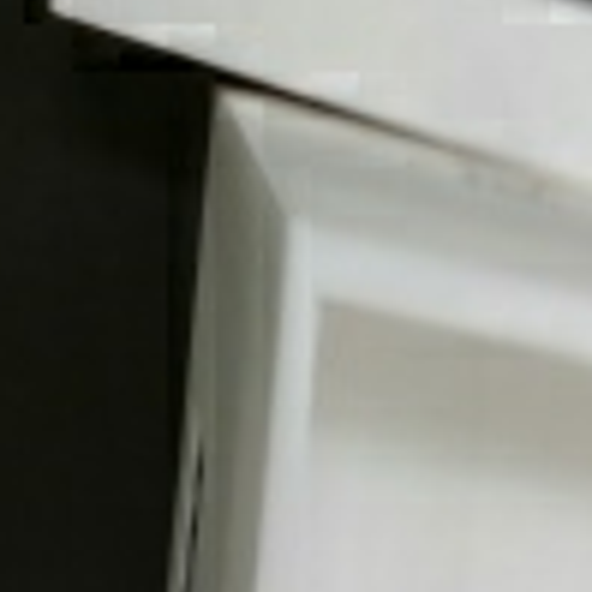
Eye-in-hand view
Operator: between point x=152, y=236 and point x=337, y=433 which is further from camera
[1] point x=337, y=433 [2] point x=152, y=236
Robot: [2]
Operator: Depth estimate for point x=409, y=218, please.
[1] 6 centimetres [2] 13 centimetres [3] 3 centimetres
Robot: [2]
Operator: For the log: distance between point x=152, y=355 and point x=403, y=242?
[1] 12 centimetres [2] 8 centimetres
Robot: [1]
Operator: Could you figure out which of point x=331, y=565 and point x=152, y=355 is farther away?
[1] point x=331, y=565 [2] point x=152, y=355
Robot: [2]
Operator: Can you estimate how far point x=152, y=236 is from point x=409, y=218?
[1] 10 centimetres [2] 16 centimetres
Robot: [1]
